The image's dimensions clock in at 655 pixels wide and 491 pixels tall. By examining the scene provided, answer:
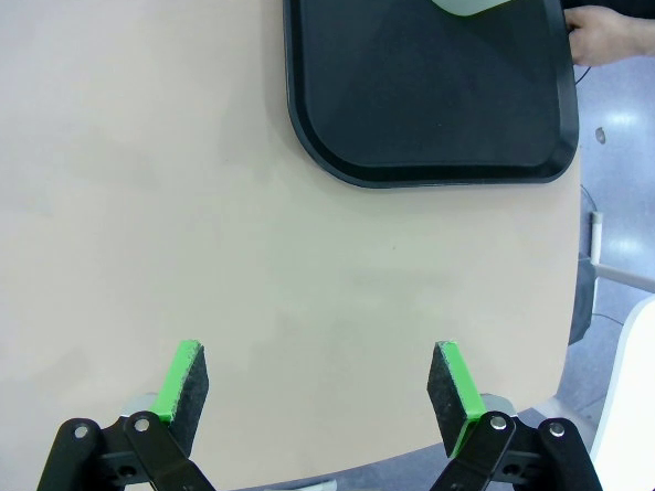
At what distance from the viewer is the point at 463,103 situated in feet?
0.94

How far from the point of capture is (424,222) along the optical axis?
11.65 inches

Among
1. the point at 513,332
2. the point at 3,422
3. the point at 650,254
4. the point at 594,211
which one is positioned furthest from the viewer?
the point at 650,254

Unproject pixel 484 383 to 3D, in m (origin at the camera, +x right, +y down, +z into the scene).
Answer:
(0.149, 0.129, 0.343)

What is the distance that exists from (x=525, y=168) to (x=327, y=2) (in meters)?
0.21

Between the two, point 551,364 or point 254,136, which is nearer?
point 254,136

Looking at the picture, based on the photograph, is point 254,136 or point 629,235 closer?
point 254,136

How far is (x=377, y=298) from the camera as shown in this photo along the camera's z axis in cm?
29.5

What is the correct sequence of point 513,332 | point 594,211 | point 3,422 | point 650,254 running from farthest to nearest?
point 650,254
point 594,211
point 513,332
point 3,422

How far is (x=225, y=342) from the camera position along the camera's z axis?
0.27 m

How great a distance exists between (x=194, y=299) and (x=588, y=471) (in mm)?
241

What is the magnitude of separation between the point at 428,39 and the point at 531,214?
17.6 cm

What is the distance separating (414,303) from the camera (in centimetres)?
30.5

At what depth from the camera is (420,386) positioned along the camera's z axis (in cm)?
32.1

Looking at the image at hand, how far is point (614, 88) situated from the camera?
1.32m

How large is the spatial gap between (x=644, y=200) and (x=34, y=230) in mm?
2088

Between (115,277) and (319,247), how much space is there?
14.1 centimetres

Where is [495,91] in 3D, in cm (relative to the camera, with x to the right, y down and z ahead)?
(13.8, -12.7, 29.2)

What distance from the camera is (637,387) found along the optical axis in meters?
0.45

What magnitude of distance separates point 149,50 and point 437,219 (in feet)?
0.79

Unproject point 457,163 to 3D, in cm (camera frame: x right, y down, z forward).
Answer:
(9.9, -6.3, 29.0)

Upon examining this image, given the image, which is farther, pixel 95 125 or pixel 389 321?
pixel 389 321

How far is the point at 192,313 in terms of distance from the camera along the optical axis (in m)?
0.26
